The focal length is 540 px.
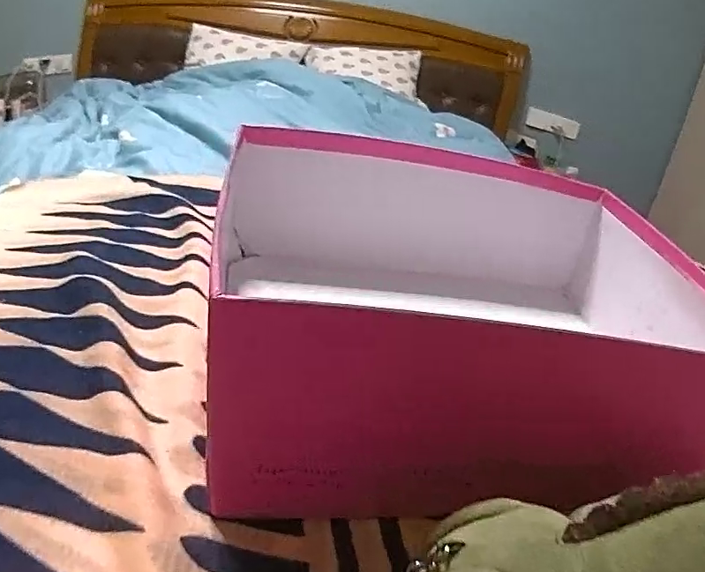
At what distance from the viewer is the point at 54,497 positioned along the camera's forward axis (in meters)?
0.19

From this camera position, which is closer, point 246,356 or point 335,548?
point 246,356

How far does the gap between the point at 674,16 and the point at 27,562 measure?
8.868ft

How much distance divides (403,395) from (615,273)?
0.29 m

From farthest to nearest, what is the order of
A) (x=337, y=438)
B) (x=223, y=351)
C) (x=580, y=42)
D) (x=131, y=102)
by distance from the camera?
(x=580, y=42), (x=131, y=102), (x=337, y=438), (x=223, y=351)

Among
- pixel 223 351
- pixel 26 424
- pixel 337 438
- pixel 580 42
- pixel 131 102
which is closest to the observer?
pixel 223 351

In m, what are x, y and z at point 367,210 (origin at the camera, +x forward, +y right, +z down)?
(0.394, 0.010, -0.056)

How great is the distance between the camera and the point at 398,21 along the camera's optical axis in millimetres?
1970

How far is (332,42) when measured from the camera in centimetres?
196.6

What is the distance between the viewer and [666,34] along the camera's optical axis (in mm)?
1967

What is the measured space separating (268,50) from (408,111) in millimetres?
592

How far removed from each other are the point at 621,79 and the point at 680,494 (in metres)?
2.43

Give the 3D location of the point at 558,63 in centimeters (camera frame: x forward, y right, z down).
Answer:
(207.3, 82.6, -99.7)

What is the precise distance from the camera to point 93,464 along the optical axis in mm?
214

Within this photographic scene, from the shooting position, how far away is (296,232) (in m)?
0.40

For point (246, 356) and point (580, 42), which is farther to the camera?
point (580, 42)

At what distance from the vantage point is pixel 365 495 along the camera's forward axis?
20.5 centimetres

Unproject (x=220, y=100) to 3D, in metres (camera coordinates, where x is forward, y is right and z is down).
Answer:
(1.369, -0.348, -0.511)

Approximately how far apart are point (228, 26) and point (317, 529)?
82.79 inches

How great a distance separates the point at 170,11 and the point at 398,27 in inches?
34.34

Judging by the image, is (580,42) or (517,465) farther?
(580,42)

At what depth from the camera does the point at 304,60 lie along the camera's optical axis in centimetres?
192.8

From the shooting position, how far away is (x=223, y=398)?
6.78 inches
